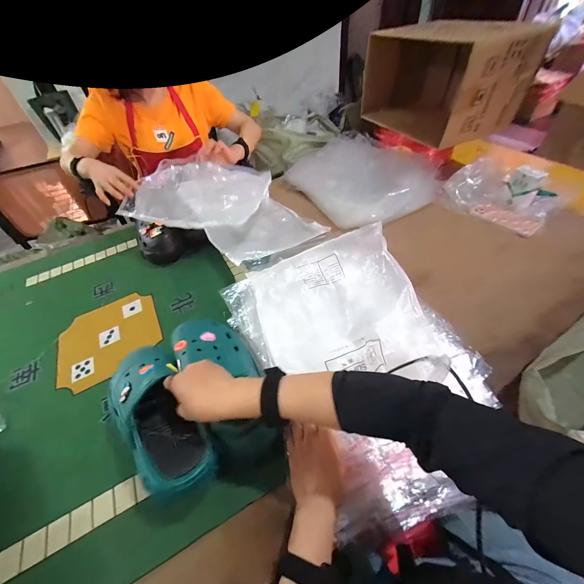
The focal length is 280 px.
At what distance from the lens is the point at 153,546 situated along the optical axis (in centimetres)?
36.9

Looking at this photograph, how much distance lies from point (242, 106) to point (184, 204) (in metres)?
1.630

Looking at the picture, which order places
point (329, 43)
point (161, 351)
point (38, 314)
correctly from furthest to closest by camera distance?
1. point (329, 43)
2. point (38, 314)
3. point (161, 351)

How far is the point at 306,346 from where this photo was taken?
0.498 metres

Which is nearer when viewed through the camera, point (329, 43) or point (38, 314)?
point (38, 314)

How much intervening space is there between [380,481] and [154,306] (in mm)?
577

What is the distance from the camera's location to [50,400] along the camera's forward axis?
1.722 ft

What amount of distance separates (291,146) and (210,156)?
0.329 m

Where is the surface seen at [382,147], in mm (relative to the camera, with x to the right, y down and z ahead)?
(300, -479, 914)

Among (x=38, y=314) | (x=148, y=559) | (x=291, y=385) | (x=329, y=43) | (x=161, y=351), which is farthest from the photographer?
(x=329, y=43)

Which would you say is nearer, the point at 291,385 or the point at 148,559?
the point at 291,385

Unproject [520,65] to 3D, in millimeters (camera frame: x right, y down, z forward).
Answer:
(556, -551, 670)

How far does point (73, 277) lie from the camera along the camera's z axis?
2.464ft

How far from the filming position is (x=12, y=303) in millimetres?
707

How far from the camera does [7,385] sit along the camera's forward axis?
0.549m

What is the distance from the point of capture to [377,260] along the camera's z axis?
0.492 m

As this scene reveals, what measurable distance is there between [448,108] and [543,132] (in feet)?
6.368

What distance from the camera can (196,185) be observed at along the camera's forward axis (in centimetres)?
74.9

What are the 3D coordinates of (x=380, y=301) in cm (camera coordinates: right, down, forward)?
(15.4, 1.7, 48.1)

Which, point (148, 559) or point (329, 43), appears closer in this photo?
point (148, 559)

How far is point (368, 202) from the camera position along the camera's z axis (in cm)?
81.3

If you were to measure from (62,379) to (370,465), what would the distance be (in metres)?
0.596

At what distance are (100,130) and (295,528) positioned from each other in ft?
3.399
